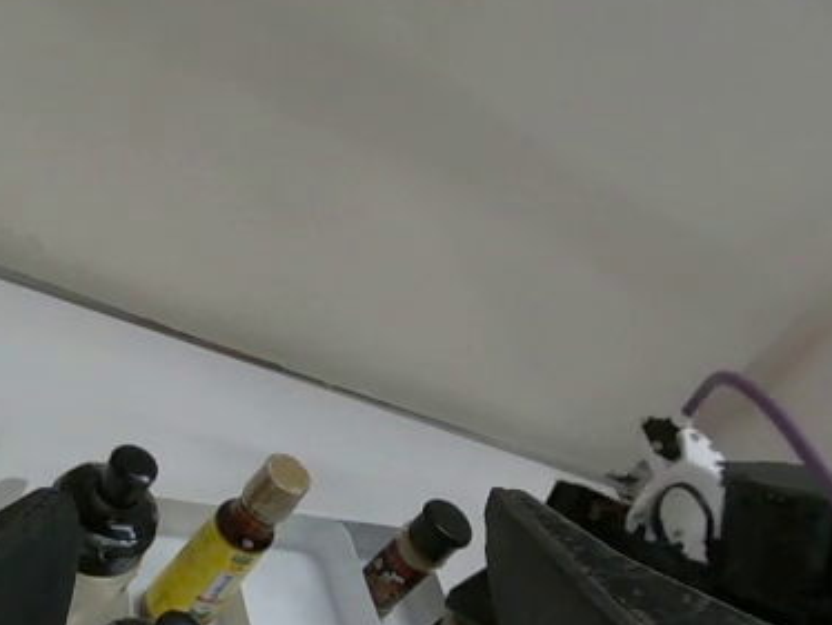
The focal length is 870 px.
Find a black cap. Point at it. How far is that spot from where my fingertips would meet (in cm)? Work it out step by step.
Where the fingertips would meet: pixel (279, 505), depth ~ 14.9 cm
Black cap: pixel (437, 532), depth ~ 59.4 cm
Ahead = object depth - fingertip depth = 59.4 - 14.9 = 44.5 cm
Right of the fingertips ~ 9.0 cm
Down from the fingertips ~ 6.7 cm
Straight-line distance = sqrt(ahead**2 + right**2 + down**2) = sqrt(44.5**2 + 9.0**2 + 6.7**2) = 45.9 cm
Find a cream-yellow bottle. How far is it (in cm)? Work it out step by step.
Position in the image: (225, 548)
Opposite edges: (206, 523), (253, 564)
Apparent span = sqrt((253 - 206)**2 + (564 - 523)**2) = 62 px
Actual span ~ 3.5 cm
Depth = focal length * actual span / apparent span = 870 * 3.5 / 62 = 49.1 cm
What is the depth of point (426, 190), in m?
0.733
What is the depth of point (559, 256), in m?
0.817
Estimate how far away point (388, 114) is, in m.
0.677
